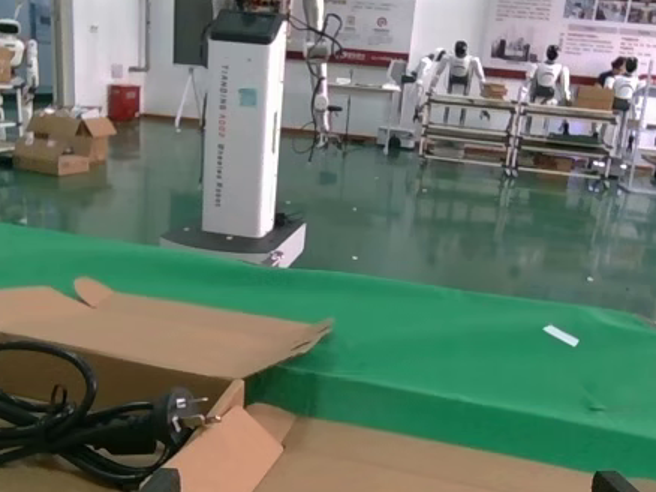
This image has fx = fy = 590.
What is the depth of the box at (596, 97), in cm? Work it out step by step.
Physical size ≈ 34.0 cm
Edge pixels: (575, 95), (612, 100)
Apparent size = √((612 − 575)² + (100 − 95)²) = 37 px
Depth = focal length × physical size ÷ apparent size = 590 × 34.0 ÷ 37 = 542.2 cm
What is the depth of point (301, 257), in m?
3.240
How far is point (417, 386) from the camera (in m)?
0.524
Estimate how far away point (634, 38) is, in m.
5.957
